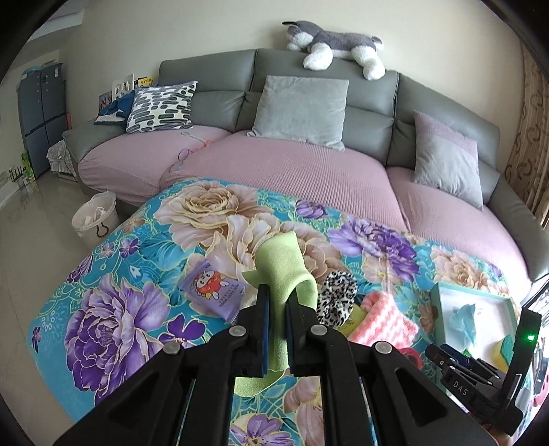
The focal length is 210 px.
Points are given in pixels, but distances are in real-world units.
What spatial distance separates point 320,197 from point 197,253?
33.0 centimetres

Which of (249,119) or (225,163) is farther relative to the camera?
(249,119)

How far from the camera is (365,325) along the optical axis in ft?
0.711

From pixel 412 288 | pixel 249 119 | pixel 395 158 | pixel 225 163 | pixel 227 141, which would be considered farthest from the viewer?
pixel 249 119

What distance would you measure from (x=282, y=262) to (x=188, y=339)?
0.202 m

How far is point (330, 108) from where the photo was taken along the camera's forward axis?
76.1 cm

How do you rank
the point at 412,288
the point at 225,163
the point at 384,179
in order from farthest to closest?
1. the point at 384,179
2. the point at 225,163
3. the point at 412,288

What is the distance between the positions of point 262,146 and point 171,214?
46.3 centimetres

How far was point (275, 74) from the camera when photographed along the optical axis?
0.869 m

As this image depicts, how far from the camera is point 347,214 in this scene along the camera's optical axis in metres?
0.469

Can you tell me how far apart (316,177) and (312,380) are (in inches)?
20.14

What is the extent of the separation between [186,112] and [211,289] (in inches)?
42.62

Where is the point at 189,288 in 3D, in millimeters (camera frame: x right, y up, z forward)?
(-124, -77, 289)

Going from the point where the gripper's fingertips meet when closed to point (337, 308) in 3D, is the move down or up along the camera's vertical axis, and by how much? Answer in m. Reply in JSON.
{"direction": "down", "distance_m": 0.049}

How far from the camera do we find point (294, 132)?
779 mm

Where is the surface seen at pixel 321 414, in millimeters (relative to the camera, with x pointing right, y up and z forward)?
(56, -208, 175)

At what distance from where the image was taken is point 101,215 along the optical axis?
27.18 inches

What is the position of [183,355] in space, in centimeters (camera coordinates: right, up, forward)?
(-3.2, -4.2, 6.1)

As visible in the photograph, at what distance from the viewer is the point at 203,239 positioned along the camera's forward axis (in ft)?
1.161

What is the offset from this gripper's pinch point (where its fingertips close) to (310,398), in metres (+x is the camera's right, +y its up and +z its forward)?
(0.044, -0.157, 0.062)

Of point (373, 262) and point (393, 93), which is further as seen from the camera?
point (393, 93)

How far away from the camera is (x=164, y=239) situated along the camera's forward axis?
1.123 ft

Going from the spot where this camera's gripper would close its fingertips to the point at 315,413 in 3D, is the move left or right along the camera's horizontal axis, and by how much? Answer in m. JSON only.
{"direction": "right", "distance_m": 0.049}

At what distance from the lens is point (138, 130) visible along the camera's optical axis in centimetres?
85.9

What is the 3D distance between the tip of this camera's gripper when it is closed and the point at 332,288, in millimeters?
154

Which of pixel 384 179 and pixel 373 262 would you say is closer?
pixel 373 262

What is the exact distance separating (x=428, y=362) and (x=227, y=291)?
12.95 inches
